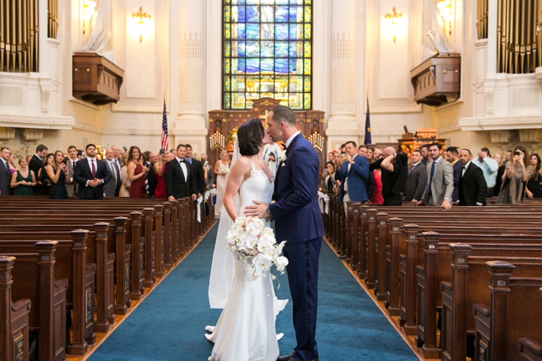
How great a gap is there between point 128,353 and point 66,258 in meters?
0.84

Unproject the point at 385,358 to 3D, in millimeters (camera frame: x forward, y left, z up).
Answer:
(4893, -836, -1295)

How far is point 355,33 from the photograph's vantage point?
2026cm

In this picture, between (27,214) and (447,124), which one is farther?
(447,124)

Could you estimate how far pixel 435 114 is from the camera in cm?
1937

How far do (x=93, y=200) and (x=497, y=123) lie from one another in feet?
30.8

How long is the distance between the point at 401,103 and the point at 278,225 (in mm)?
16382

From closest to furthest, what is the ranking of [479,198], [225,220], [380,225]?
1. [225,220]
2. [380,225]
3. [479,198]

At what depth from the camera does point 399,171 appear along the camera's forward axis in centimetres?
903

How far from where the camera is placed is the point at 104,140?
65.3 feet

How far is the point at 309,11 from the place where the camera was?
21.4 meters

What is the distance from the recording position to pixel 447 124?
17.9 m

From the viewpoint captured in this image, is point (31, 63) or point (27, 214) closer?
point (27, 214)

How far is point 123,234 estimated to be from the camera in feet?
20.6

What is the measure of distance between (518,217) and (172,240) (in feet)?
15.1

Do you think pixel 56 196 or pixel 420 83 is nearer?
pixel 56 196

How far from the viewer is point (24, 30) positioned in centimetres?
1506

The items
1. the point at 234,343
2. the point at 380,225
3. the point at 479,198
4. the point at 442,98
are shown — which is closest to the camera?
the point at 234,343

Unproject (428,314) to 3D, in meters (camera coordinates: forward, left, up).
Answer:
(5.04, -1.18, -1.00)

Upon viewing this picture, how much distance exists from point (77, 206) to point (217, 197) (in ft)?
18.0

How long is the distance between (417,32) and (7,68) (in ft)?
37.8

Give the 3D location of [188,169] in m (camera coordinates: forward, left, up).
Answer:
(11.81, 1.45, 0.19)

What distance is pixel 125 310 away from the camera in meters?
6.24
